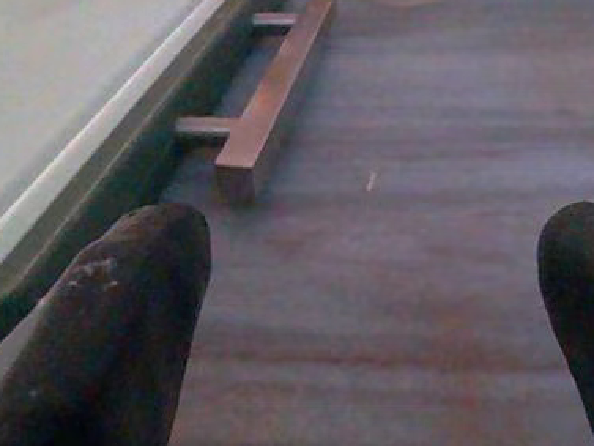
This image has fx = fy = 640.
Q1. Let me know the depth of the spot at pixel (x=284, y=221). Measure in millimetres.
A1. 174

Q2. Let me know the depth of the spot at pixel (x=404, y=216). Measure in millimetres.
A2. 174

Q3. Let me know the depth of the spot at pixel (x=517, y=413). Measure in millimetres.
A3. 125

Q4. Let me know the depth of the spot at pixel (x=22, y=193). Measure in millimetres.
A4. 155

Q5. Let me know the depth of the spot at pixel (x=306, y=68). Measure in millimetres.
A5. 230

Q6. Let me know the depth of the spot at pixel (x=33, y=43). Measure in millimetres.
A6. 227

